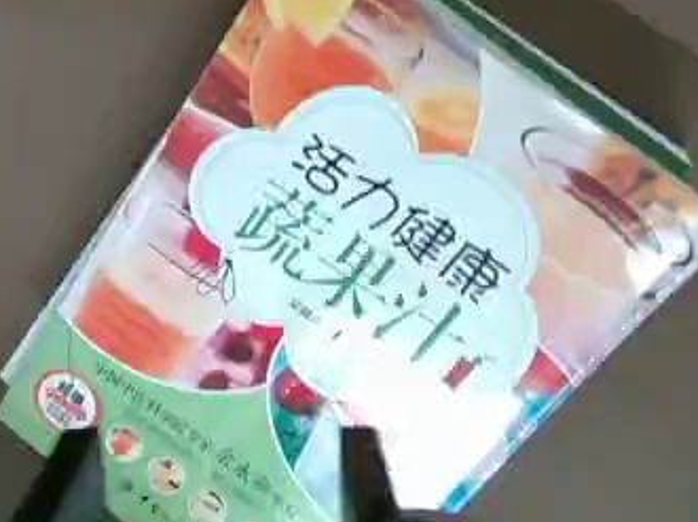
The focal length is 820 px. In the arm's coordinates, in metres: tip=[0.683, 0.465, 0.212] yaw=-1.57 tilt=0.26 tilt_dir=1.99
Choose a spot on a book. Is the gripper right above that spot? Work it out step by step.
Book: pixel (390, 225)
Going straight down, the gripper lands at: (346, 231)
Error right in the picture ≈ 0.016 m
Error up in the picture ≈ 0.004 m
Picture right, in the arm's axes = (cos(yaw), sin(yaw)) = (cos(-1.57), sin(-1.57)) = (0.001, -1.000)
Picture up, in the arm's axes = (-sin(yaw), cos(yaw)) = (1.000, 0.001)
Move = error right * picture right + error up * picture up = 0.016 * (0.001, -1.000) + 0.004 * (1.000, 0.001) = (0.004, -0.016) m
Goal = tip + move = (0.683, 0.465) + (0.004, -0.016) = (0.687, 0.449) m
Length of the move = sqrt(0.004^2 + (-0.016)^2) = 0.016 m
Lined up (within 0.02 m)? 0.016 < 0.02, so yes
